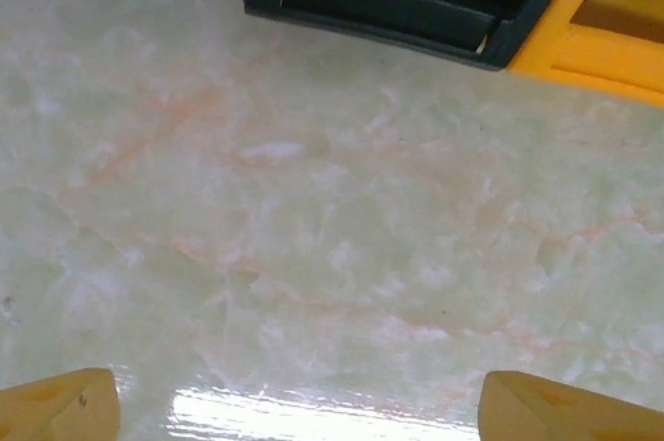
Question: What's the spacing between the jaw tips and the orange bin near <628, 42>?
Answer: approx. 0.21 meters

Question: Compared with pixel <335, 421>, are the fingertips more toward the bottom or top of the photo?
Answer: top

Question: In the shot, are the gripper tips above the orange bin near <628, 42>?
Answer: no

